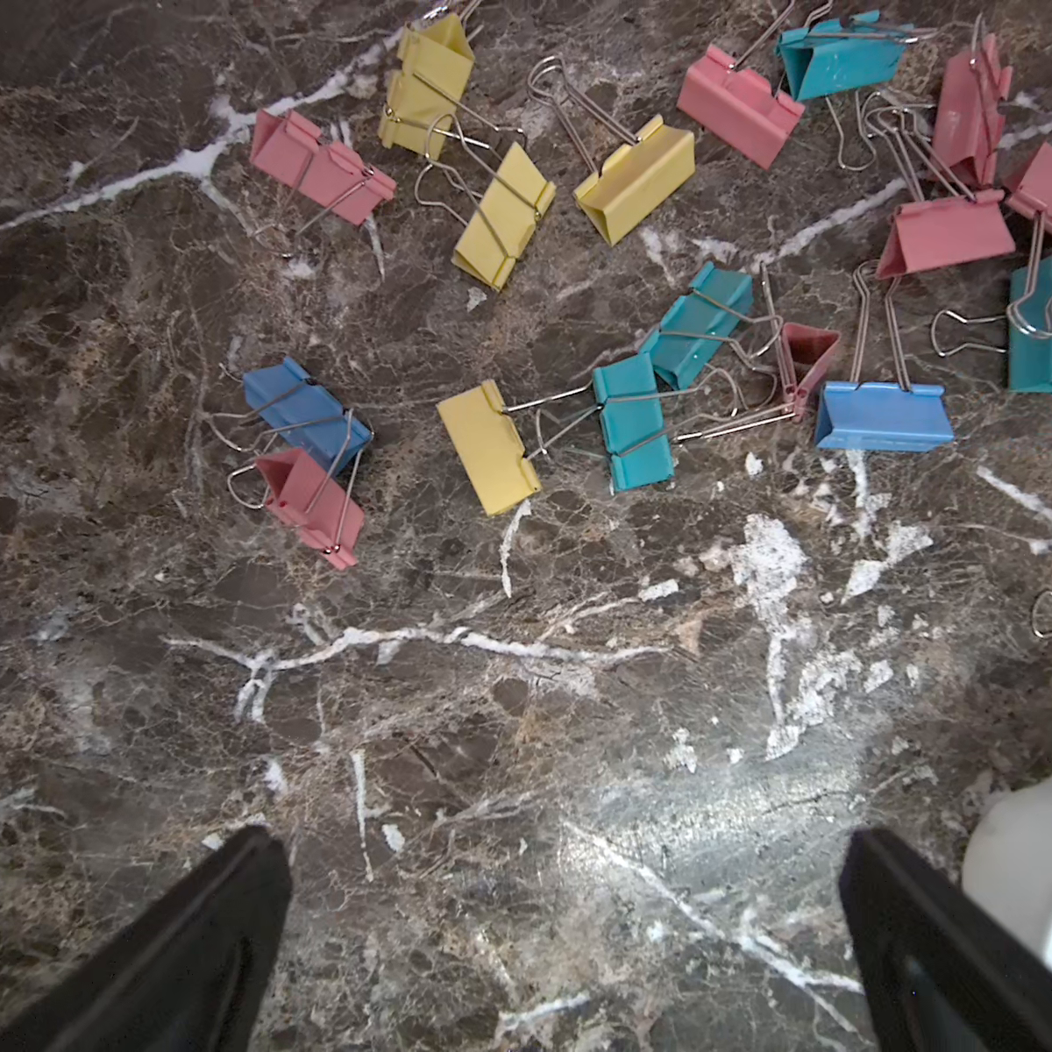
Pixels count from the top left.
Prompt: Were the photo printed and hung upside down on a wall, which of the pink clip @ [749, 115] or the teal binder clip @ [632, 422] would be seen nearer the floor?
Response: The pink clip

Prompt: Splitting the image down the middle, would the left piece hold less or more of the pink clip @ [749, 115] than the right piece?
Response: Less

